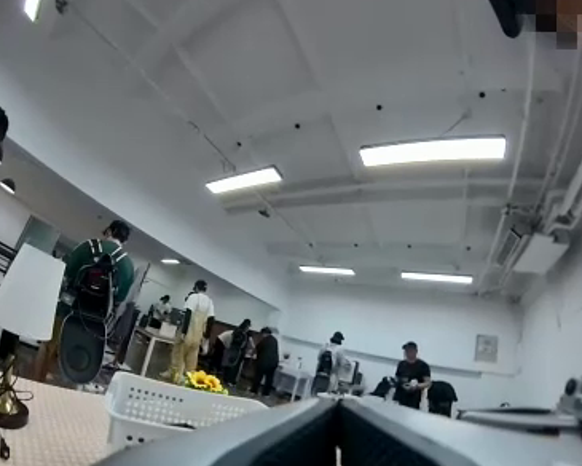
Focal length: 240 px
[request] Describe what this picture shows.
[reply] A wide view of a white-walled room with lit ceiling lights, several people standing at work areas, and a white basket with yellow flowers beside it in the foreground.
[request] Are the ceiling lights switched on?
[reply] Yes, they are on
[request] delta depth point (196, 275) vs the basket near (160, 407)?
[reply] 5.83 m.
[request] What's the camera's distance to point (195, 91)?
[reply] 2.90 m.
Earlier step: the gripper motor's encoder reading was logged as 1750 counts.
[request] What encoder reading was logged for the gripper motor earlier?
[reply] 1750 counts
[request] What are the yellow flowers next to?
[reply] A white plastic basket
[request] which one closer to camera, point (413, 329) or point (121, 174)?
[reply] Point (121, 174).
